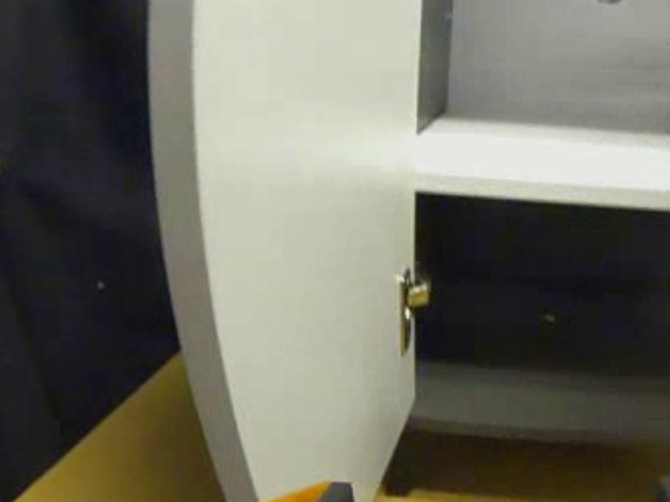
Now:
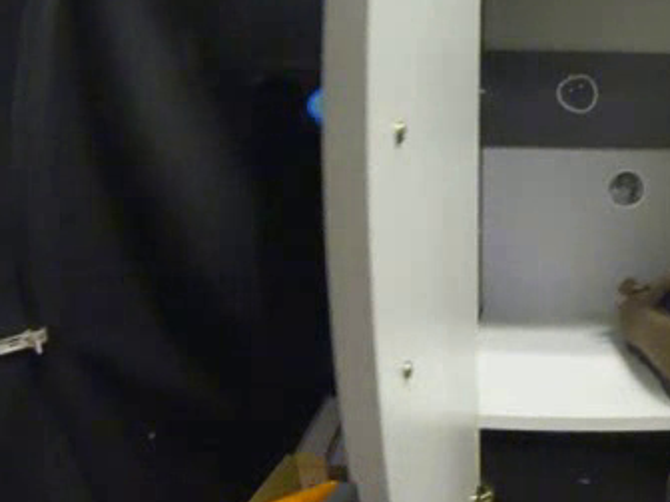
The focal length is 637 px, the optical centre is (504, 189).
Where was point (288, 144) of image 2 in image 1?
out of view
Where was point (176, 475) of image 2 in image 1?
[126, 333]
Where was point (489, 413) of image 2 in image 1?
[428, 174]
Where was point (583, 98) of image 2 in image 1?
out of view
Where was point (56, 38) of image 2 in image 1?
out of view
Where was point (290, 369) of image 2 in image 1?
hidden
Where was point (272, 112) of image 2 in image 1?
out of view
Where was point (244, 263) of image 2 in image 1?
hidden
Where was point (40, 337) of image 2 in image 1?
out of view
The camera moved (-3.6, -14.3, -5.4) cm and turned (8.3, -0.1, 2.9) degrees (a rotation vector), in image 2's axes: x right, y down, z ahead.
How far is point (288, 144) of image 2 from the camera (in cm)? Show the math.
Same point in image 1: out of view, so can't triangulate
Depth by eye ≈ 89.9 cm
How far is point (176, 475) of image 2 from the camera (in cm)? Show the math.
Same point in image 1: (126, 333)
Lens distortion: too large to triangulate
Depth by eye ≈ 93.6 cm
